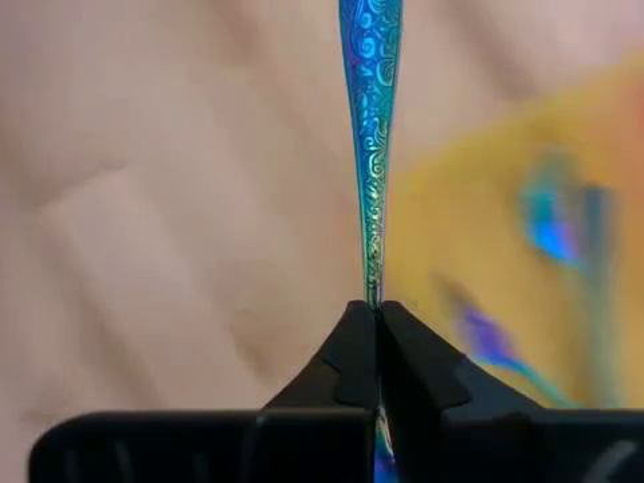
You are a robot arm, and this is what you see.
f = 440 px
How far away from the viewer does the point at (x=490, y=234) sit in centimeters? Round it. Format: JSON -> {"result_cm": 24}
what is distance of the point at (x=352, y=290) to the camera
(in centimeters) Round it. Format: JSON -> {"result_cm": 22}
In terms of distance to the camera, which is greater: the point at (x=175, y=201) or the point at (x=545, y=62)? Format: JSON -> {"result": "point at (x=545, y=62)"}
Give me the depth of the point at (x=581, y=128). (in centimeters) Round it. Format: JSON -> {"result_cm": 26}
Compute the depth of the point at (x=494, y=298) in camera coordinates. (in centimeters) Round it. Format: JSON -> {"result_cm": 23}
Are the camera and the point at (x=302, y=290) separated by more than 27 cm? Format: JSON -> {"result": false}
